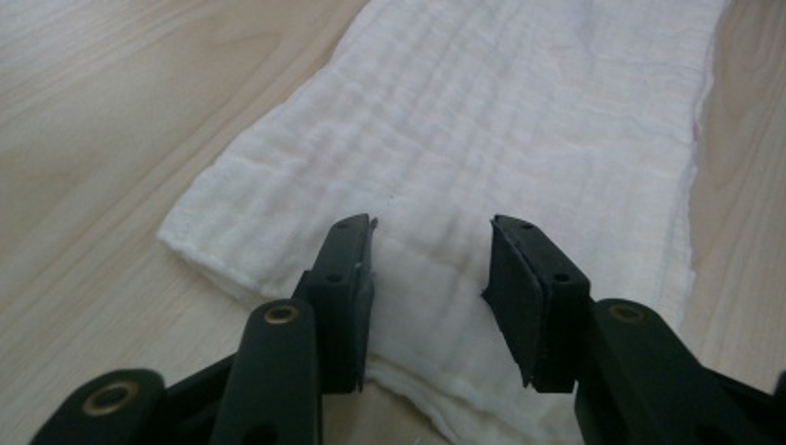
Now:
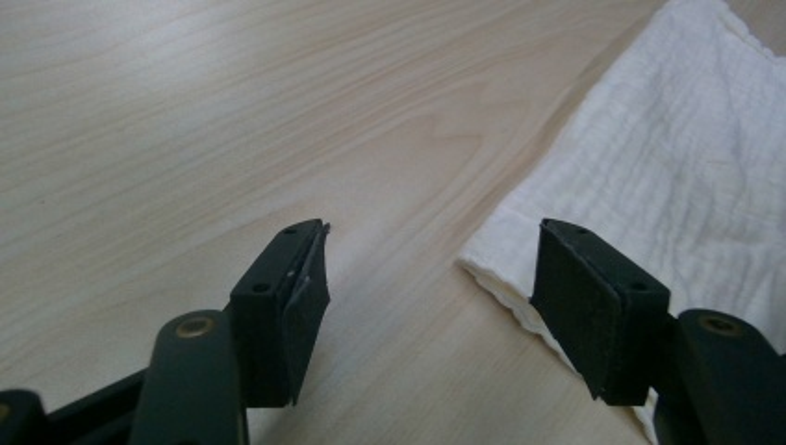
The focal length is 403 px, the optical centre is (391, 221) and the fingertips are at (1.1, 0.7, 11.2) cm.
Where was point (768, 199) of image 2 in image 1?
[619, 84]
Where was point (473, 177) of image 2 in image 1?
[266, 84]
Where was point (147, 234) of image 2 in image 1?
out of view
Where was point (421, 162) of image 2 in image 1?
[195, 75]
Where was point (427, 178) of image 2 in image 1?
[203, 94]
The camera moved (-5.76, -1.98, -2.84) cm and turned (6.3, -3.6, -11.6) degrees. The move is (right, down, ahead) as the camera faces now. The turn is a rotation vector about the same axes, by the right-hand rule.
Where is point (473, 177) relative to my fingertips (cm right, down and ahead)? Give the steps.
Same point in image 1: (266, 84)
Lens distortion: small
Corrected for the turn = (266, 84) rotated by (-6.3, 3.6, 11.6) degrees = (321, 115)
Shift in x = 321 - 473 = -152 px
Pixels from centre = 321 - 391 = -70 px
Depth = (focal length × move right - pixels from centre × move ahead) / shift = (403 × (-5.76) - (-70) × (-2.84)) / (-152) = (-2321.28 - 198.8) / (-152) = -2520.08 / (-152) = 16.6 cm
Right of the camera = (x - centre x) × depth / focal length = (473 - 391) × 16.6 / 403 = 3.4 cm
Down from the camera = (y - centre y) × depth / focal length = (177 - 221) × 16.6 / 403 = -1.8 cm
From the fingertips = (right, down, depth) - fingertips = (3.4, -1.8, 16.6) - (1.1, 0.7, 11.2) = (2.3, -2.5, 5.4) cm
Between the fingers? no
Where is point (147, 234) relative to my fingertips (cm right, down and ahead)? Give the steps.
Same point in image 1: out of view, so can't triangulate
Depth ≈ 13.0 cm
Right of the camera = (x - centre x) × depth / focal length = (147 - 391) × 13.0 / 403 = -7.9 cm
Down from the camera = (y - centre y) × depth / focal length = (234 - 221) × 13.0 / 403 = 0.4 cm
From the fingertips = (right, down, depth) - fingertips = (-7.9, 0.4, 13.0) - (1.1, 0.7, 11.2) = (-9.0, -0.3, 1.8) cm
Between the fingers? no
